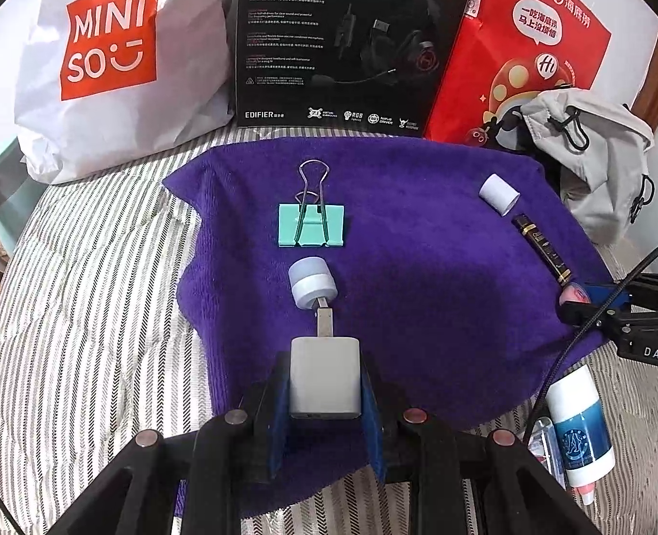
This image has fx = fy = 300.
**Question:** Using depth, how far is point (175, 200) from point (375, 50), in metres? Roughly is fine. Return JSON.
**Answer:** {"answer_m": 0.23}

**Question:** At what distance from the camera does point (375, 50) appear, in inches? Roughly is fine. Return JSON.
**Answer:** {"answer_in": 9}

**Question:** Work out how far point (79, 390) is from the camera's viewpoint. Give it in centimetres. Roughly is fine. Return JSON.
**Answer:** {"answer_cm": 12}

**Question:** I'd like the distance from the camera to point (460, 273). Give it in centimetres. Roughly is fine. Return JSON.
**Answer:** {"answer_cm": 20}

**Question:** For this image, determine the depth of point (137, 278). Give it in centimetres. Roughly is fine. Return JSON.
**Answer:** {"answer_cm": 17}

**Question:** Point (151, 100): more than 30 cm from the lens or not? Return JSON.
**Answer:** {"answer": false}

